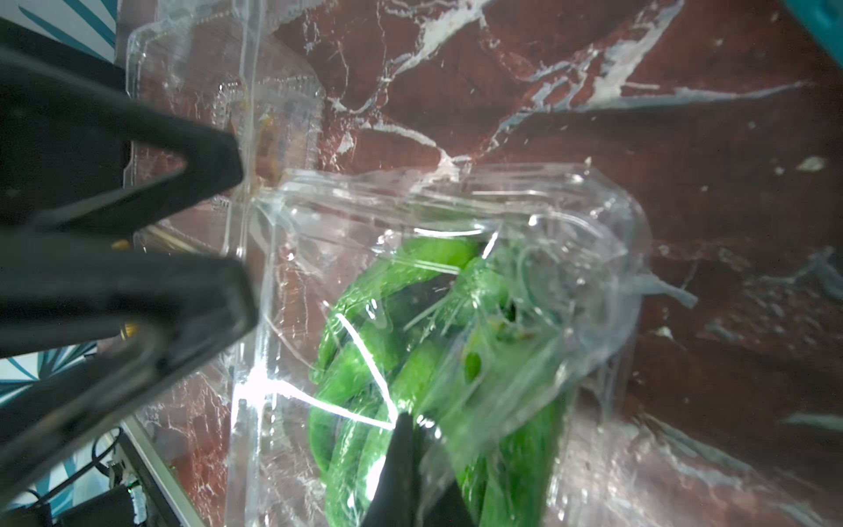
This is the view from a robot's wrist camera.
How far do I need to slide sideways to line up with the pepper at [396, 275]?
0.9 centimetres left
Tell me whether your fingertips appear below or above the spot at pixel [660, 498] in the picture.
above
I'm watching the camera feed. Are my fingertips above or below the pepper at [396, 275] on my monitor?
below
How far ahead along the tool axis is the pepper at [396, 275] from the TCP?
5.3 centimetres
